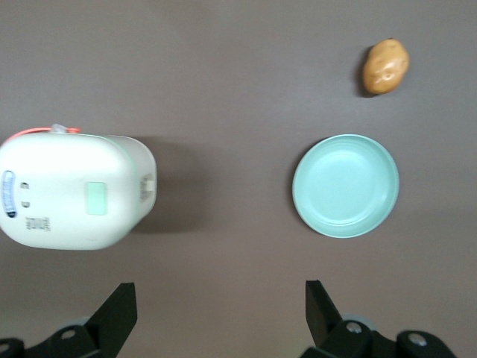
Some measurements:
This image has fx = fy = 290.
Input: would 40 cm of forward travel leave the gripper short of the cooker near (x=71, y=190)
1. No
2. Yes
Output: 1
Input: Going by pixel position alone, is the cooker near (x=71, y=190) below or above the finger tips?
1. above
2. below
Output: 1
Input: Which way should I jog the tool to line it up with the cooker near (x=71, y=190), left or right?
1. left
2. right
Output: 1
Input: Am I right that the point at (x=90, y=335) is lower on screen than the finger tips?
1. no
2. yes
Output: 2
